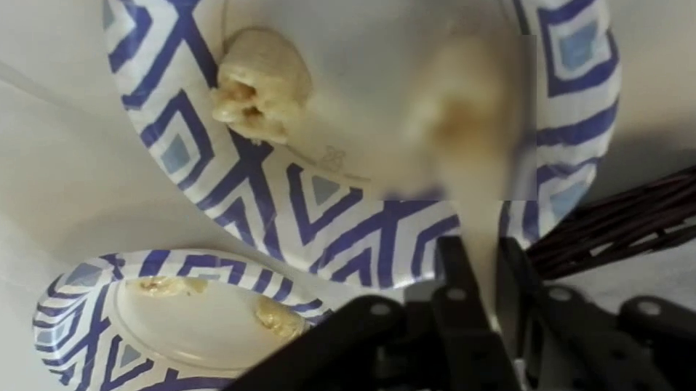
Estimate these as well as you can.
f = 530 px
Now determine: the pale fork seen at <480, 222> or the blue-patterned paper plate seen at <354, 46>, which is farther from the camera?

the blue-patterned paper plate

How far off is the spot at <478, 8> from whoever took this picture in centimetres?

~18 cm

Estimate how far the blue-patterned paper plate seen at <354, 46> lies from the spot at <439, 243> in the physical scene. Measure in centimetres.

~8 cm

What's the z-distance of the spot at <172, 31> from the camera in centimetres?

~17 cm

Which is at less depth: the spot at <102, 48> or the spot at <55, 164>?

the spot at <102, 48>

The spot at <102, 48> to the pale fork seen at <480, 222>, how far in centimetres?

~14 cm

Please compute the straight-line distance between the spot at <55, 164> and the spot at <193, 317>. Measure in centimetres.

~11 cm

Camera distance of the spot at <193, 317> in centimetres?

~29 cm

